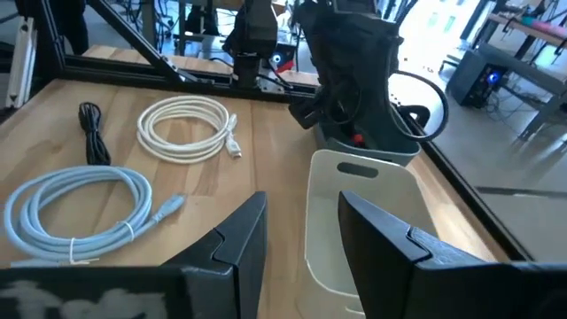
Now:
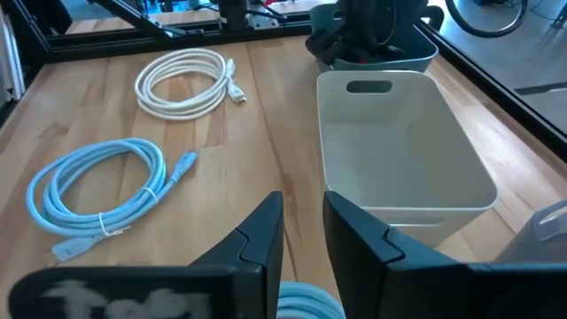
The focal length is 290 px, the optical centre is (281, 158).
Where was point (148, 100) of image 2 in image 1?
[147, 136]
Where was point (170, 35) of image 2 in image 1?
[183, 79]
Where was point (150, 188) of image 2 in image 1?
[130, 223]
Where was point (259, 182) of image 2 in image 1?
hidden
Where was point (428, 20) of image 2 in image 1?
[415, 117]
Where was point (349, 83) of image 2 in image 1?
[340, 163]
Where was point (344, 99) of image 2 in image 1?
[333, 177]
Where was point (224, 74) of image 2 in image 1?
[225, 127]
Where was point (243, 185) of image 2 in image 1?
hidden
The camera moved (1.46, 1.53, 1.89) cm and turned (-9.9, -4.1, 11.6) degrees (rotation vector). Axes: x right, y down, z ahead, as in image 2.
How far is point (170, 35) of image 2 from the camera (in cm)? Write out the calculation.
Same point in image 1: (183, 79)
Lens distortion: small
Corrected for the turn = (183, 79) rotated by (9.9, 4.1, -11.6) degrees = (181, 46)
Shift in x = 181 − 170 = 11 px
Pixels from centre = 181 − 281 = -100 px
Depth = (focal length × move right − pixels from centre × move ahead) ÷ shift = (290 × 1.46 − (-100) × 1.89) ÷ 11 = (423.4 − (-189)) ÷ 11 = 612.4 ÷ 11 = 55.7 cm
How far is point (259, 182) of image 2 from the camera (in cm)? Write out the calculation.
Same point in image 1: hidden, so can't triangulate
Depth ≈ 34.2 cm
